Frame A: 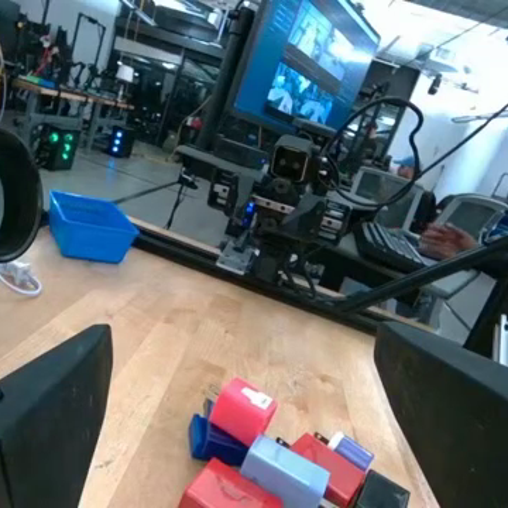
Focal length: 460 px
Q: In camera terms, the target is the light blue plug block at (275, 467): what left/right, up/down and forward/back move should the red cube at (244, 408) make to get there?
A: right by 0.7 in, down by 1.3 in, back by 1.0 in
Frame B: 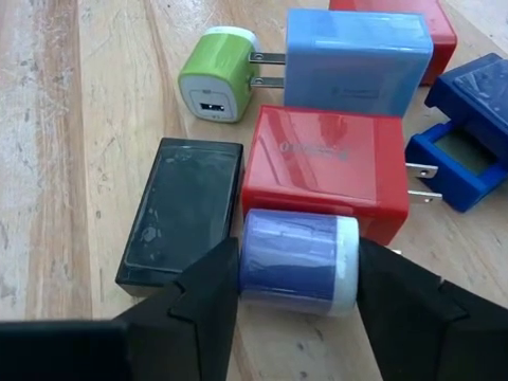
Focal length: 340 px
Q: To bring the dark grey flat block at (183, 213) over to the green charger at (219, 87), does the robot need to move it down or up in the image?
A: up
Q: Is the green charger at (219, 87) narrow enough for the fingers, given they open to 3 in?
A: yes
